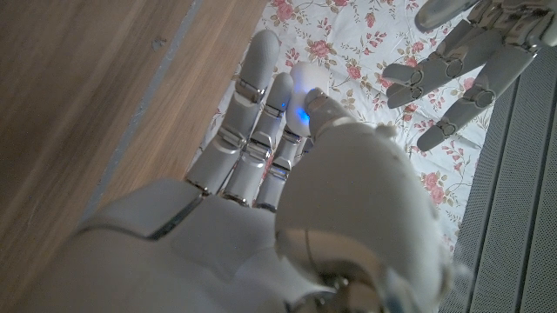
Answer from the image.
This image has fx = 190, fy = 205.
(1) Is pixel column 186, row 89 further back in the scene than the case at column 305, row 80? Return a boolean.
Solution: True
(2) Is pixel column 464, row 49 further back in the scene than pixel column 170, row 127? Return a boolean.
Solution: False
(3) Is pixel column 258, row 150 further back in the scene than pixel column 485, row 74? Return a boolean.
Solution: False
